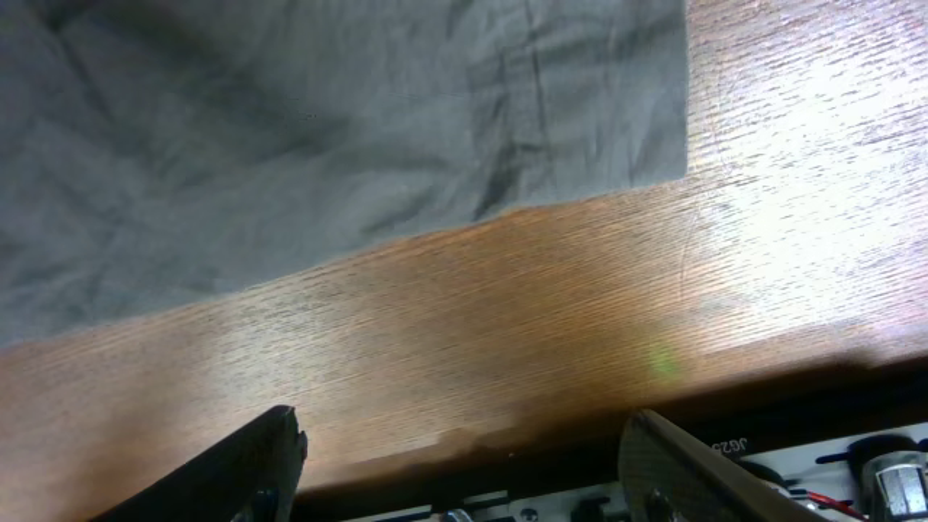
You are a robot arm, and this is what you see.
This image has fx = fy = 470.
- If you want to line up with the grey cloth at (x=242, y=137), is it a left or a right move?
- left
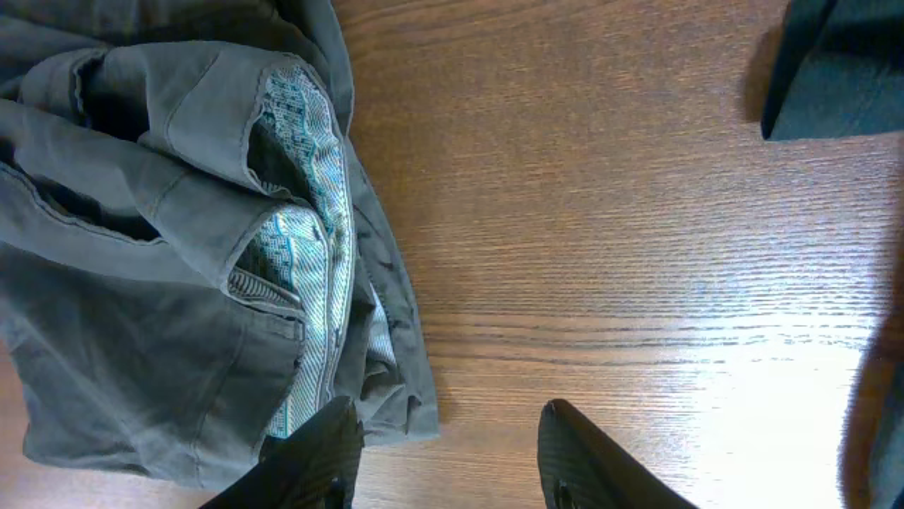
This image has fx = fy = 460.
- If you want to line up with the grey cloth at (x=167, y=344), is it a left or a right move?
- left
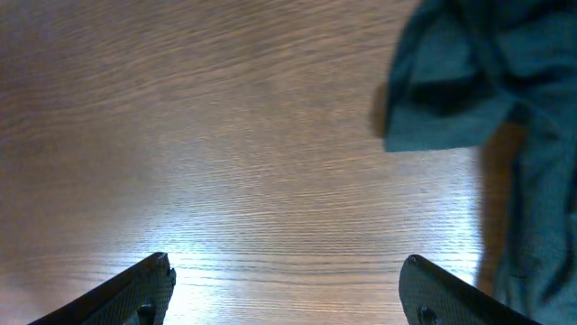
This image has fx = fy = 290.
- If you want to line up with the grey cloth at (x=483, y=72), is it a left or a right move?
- right
